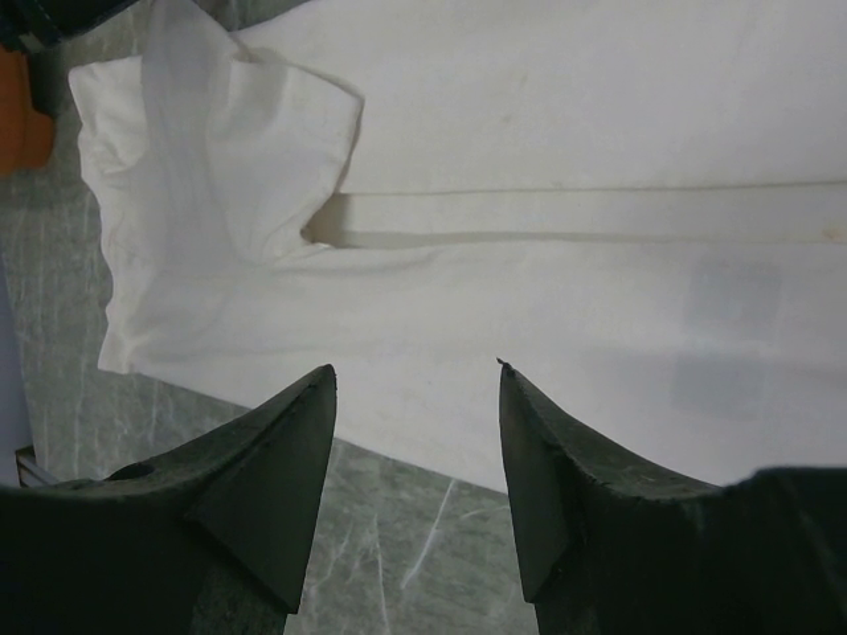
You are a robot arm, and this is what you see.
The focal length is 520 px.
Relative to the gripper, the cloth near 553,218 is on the right.
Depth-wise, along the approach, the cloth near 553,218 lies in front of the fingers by 0.098 metres.
